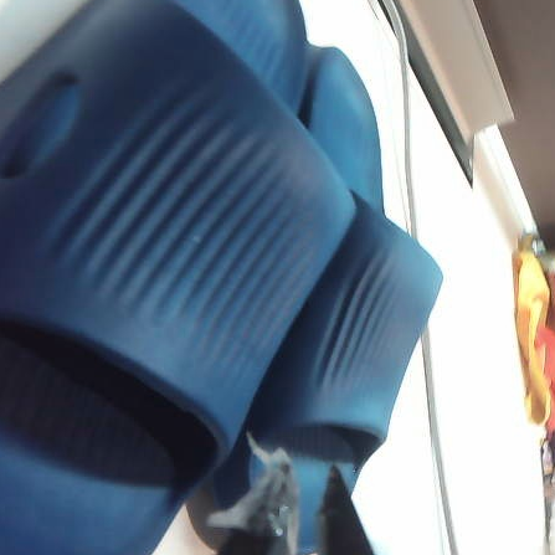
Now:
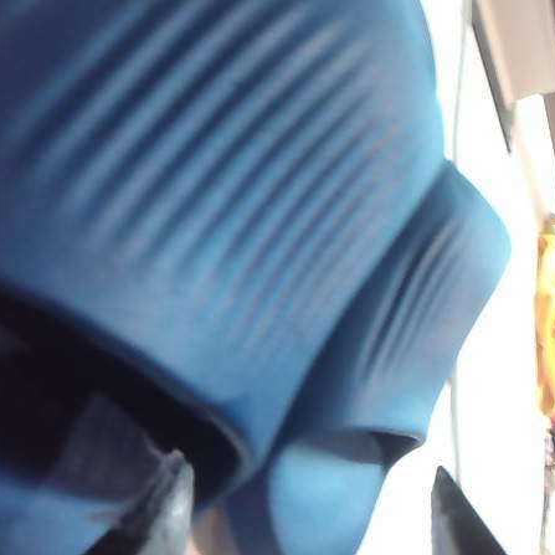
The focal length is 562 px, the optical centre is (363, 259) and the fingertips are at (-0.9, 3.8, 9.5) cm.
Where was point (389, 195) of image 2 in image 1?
[309, 241]
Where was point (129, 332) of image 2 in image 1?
[128, 351]
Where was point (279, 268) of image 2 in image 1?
[230, 301]
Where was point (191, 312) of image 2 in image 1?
[169, 335]
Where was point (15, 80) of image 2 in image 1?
[47, 202]
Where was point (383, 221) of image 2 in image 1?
[308, 260]
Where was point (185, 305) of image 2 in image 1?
[164, 331]
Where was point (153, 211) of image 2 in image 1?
[139, 272]
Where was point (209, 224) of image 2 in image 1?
[177, 276]
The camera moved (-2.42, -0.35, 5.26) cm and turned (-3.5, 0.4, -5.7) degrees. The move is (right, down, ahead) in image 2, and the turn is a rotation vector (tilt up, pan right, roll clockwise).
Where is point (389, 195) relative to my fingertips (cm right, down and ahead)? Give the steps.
In image 1: (309, 241)
Lens distortion: small
Without the rotation = (309, 241) rotated by (3.5, -0.4, 5.7) degrees = (309, 201)
Disparity in x = 309 - 389 = -80 px
Pixels from centre = 309 - 363 = -54 px
Depth = (focal length · move right - pixels from centre · move ahead) / disparity = (562 · (-2.42) - (-54) · 5.26) / (-80) = (-1360.04 - (-284.04)) / (-80) = -1076 / (-80) = 13.4 cm
Right of the camera = (x - centre x) · depth / focal length = (389 - 363) · 13.4 / 562 = 0.6 cm
Down from the camera = (y - centre y) · depth / focal length = (195 - 259) · 13.4 / 562 = -1.5 cm
From the fingertips = (right, down, depth) - fingertips = (0.6, -1.5, 13.4) - (-0.9, 3.8, 9.5) = (1.5, -5.3, 3.9) cm
Would closing now pinch that exact spot? no
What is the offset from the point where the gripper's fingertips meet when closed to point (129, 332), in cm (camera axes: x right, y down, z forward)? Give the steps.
In image 1: (128, 351)
Lens distortion: small
Without the rotation = (128, 351) rotated by (3.5, -0.4, 5.7) degrees = (119, 293)
Disparity in y = 293 - 332 = -39 px
Pixels from centre = 293 - 259 = 34 px
Depth = (focal length · move down - pixels from centre · move ahead) / disparity = (562 · (-0.35) - 34 · 5.26) / (-39) = (-196.7 - 178.84) / (-39) = -375.54 / (-39) = 9.6 cm
Right of the camera = (x - centre x) · depth / focal length = (129 - 363) · 9.6 / 562 = -4.0 cm
Down from the camera = (y - centre y) · depth / focal length = (332 - 259) · 9.6 / 562 = 1.2 cm
From the fingertips = (right, down, depth) - fingertips = (-4.0, 1.2, 9.6) - (-0.9, 3.8, 9.5) = (-3.1, -2.6, 0.1) cm
Would closing now pinch that exact spot? no
